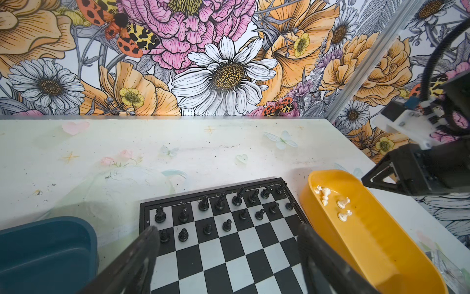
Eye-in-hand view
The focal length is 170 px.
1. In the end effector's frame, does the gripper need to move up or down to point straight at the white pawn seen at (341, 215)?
It's down.
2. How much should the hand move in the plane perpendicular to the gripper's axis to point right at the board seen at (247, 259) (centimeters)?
Just 3.2 cm right and 19.6 cm down.
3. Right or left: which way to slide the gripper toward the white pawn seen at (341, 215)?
Right, judging by the image.
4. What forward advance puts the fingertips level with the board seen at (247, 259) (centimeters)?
I'd say 9.9 cm.
